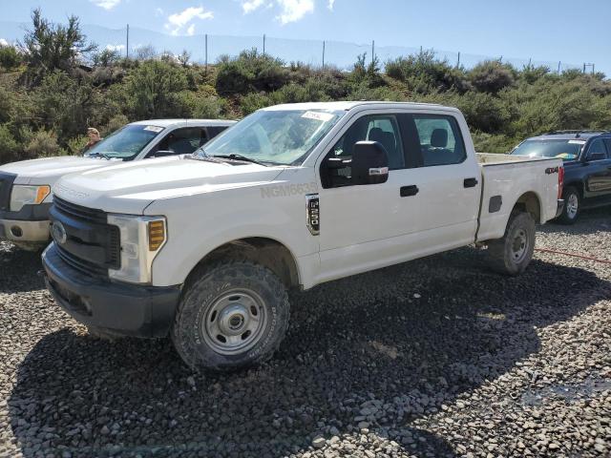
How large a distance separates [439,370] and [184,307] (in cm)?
200

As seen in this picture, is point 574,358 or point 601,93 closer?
point 574,358

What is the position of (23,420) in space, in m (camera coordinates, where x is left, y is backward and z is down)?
(1.73, -3.15, 1.17)

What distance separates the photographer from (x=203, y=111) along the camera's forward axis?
1730cm

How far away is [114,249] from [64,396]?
3.40ft

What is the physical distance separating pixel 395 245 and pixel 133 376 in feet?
8.20

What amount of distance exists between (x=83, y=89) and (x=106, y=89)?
9.08 feet

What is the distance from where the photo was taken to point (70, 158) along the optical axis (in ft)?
23.1

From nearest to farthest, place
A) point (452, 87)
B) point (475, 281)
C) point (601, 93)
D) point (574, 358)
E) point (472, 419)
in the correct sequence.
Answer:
point (472, 419), point (574, 358), point (475, 281), point (452, 87), point (601, 93)

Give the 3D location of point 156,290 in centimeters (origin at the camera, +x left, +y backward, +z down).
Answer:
(95, -328, 39)

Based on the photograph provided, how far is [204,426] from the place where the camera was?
124 inches

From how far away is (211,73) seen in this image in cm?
2358

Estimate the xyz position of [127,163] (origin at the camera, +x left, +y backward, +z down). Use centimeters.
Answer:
(157, -452, -57)

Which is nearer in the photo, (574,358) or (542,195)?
(574,358)

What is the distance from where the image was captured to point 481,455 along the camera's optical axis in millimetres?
2984

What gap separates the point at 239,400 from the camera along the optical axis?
3.43 m

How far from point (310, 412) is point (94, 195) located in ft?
6.70

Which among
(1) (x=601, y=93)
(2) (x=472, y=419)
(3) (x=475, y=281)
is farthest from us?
(1) (x=601, y=93)

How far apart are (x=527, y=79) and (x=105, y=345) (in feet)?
108

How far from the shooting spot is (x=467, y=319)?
4988 millimetres

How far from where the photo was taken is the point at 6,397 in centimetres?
339

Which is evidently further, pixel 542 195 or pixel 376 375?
pixel 542 195

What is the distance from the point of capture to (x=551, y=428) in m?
3.25
